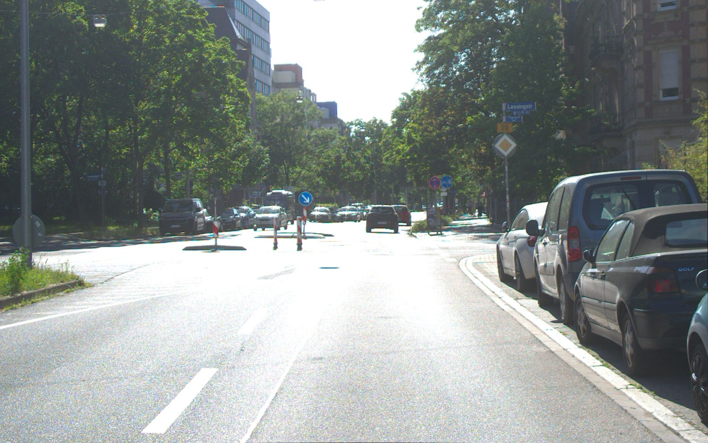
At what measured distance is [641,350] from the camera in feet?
35.3

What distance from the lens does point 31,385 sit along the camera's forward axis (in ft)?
34.3

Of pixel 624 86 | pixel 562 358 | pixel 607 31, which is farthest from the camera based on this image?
pixel 607 31

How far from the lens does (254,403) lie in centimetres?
973

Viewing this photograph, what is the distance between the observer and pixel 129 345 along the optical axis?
1338cm

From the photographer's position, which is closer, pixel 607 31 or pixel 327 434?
pixel 327 434

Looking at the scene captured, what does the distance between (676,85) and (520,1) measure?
20478mm

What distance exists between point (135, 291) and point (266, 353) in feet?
28.3

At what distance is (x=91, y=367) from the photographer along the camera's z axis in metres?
11.6

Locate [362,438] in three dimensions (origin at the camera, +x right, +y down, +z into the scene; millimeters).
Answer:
(73, 1439, 8297)

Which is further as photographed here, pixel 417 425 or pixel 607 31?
pixel 607 31

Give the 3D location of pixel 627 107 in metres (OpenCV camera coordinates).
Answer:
(13.37, -5.25, 61.18)

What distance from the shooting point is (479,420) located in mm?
8959

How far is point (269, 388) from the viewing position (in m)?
10.4

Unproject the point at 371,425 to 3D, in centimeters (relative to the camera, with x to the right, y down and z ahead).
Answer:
(14, 144, 878)

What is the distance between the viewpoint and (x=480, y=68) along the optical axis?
230ft

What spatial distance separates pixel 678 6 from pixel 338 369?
4237cm

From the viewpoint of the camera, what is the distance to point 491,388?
10490mm

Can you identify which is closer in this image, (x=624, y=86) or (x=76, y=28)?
(x=76, y=28)

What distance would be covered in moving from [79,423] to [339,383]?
2.71 meters

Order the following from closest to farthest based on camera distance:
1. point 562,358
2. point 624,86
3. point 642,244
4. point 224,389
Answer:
point 224,389 < point 642,244 < point 562,358 < point 624,86

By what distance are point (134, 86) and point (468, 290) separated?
4080cm

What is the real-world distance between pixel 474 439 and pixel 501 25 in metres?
61.5
